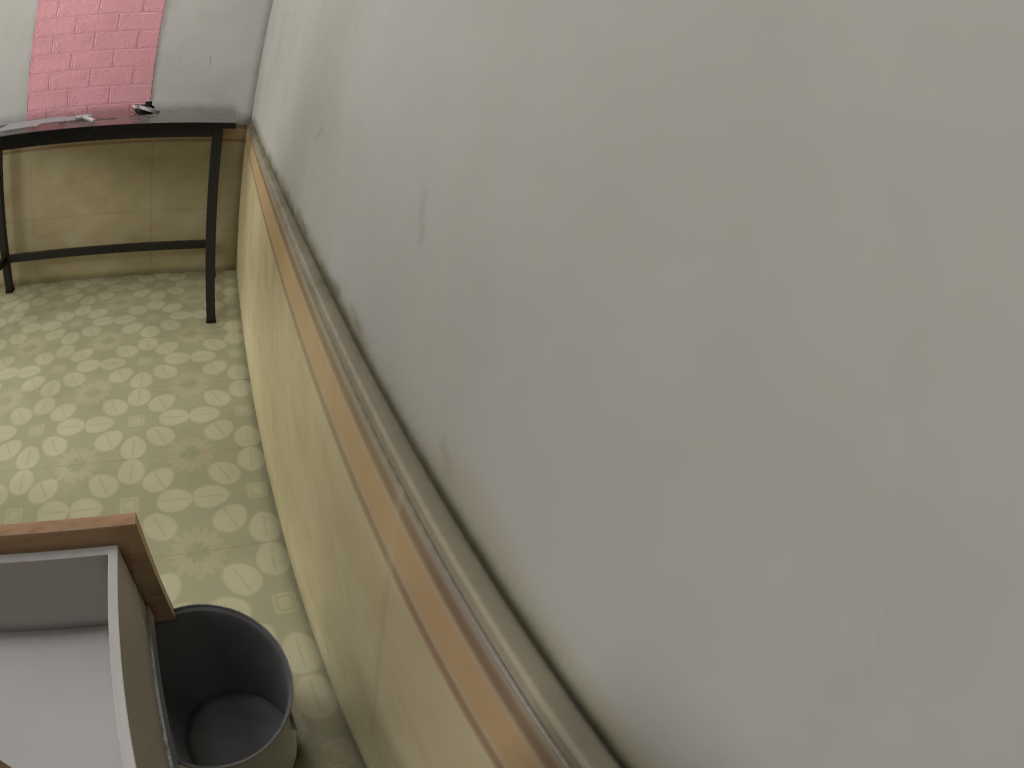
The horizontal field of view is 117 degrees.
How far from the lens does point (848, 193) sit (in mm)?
88

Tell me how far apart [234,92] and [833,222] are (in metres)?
2.32

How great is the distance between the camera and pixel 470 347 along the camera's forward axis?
23.5 centimetres

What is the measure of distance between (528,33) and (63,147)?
2354mm

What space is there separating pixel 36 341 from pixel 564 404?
2046mm

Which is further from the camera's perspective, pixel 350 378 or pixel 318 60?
pixel 318 60

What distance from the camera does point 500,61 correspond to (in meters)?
0.19

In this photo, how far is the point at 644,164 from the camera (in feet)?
0.45

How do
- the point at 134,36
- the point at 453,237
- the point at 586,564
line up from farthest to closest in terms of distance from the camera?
the point at 134,36
the point at 453,237
the point at 586,564

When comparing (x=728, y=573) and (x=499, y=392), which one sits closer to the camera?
(x=728, y=573)

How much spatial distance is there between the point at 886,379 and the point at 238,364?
5.627ft

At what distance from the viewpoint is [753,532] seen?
117 millimetres

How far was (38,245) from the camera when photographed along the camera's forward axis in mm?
1460

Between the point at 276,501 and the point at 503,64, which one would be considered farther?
the point at 276,501

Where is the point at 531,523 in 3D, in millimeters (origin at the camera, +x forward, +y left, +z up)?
(204, -8, -58)

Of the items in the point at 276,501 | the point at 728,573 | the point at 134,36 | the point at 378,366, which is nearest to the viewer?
the point at 728,573

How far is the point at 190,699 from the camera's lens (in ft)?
1.95

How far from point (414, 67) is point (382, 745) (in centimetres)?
67.1

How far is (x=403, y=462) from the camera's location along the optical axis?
0.29 meters

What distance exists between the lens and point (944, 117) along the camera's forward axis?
6.5 centimetres

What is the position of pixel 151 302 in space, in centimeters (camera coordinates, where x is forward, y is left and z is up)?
(166.4, 146.9, 33.2)

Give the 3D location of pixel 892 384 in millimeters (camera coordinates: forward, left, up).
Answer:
(85, -80, 0)

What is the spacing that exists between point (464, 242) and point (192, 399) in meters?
1.40
